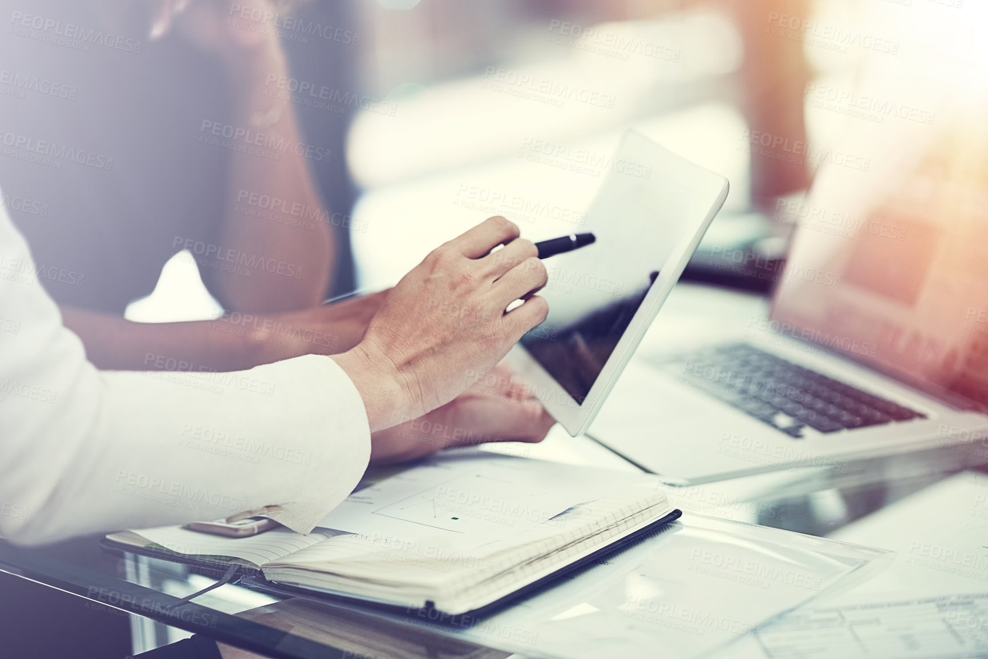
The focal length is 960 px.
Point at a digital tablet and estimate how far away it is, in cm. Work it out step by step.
Position in the image: (616, 276)
Endpoints: (549, 410), (679, 157)
Span in pixels = sqrt((679 - 549)^2 + (410 - 157)^2) = 284 px
Physical span: about 14.7 cm
Depth = focal length * physical span / span in pixels = 960 * 14.7 / 284 = 49.7 cm
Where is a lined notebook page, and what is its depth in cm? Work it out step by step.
Position in the image: (478, 567)
Endpoints: (268, 576), (668, 510)
Span in pixels = sqrt((668 - 268)^2 + (576 - 510)^2) = 405 px
Physical span: about 16.0 cm
Depth = focal length * physical span / span in pixels = 960 * 16.0 / 405 = 37.9 cm
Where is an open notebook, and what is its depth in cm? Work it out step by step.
Position in the image: (442, 530)
Endpoints: (110, 542), (676, 510)
Span in pixels = sqrt((676 - 110)^2 + (542 - 510)^2) = 567 px
Physical span: about 24.2 cm
Depth = focal length * physical span / span in pixels = 960 * 24.2 / 567 = 41.0 cm
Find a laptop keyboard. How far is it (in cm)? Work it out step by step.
Position in the image: (785, 391)
Endpoints: (672, 361), (925, 417)
Span in pixels = sqrt((925 - 672)^2 + (417 - 361)^2) = 259 px
Physical span: about 15.4 cm
Depth = focal length * physical span / span in pixels = 960 * 15.4 / 259 = 57.1 cm
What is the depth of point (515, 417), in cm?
53.2
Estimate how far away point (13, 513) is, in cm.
37.8
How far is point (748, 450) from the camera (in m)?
0.502
